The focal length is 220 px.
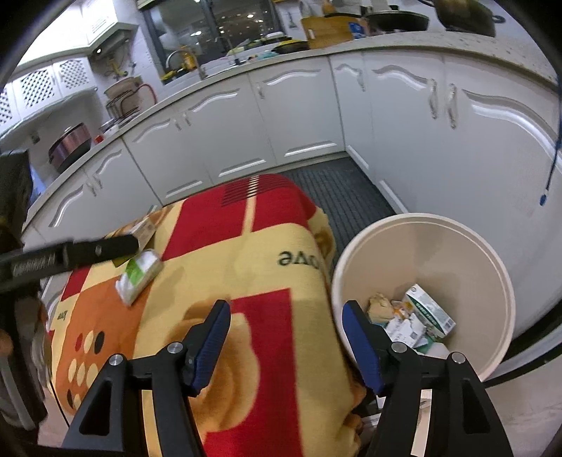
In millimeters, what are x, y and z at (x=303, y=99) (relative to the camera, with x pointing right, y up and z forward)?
(121, 866, 1026)

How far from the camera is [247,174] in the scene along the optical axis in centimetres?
137.2

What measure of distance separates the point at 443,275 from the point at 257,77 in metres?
1.236

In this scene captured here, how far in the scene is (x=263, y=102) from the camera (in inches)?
40.49

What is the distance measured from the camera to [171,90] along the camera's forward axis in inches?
48.73

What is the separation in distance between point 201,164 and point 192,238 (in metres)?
1.215

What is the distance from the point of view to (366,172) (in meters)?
1.021

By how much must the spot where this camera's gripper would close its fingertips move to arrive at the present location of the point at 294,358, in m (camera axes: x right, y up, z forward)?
(0.008, -0.044, 0.018)

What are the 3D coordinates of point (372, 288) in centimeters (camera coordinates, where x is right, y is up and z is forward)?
(17.0, -7.3, 38.4)

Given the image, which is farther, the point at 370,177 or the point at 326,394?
the point at 370,177

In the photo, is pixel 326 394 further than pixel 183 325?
No

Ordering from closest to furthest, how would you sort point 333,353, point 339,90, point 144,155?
1. point 333,353
2. point 339,90
3. point 144,155

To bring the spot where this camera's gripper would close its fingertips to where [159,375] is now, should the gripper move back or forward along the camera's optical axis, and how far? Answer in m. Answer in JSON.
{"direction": "back", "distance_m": 0.072}

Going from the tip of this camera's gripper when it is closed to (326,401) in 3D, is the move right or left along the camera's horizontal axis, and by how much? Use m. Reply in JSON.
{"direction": "right", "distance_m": 0.030}

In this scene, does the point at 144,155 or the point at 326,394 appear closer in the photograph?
the point at 326,394

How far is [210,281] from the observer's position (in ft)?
0.711

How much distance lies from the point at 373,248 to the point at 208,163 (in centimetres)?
128.2

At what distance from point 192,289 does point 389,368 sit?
0.664 ft

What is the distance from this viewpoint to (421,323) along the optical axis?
332 mm

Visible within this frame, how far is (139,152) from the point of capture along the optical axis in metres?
1.111

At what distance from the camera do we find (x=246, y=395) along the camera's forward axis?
134 mm

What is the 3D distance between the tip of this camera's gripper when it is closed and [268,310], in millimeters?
54

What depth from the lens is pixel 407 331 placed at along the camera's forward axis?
0.332m

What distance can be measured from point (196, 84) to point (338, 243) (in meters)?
1.137

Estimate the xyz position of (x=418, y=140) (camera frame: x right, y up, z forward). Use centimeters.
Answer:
(39.6, 32.0, 48.2)

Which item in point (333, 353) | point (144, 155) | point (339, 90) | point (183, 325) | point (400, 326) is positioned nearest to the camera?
point (333, 353)

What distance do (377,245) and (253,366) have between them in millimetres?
254
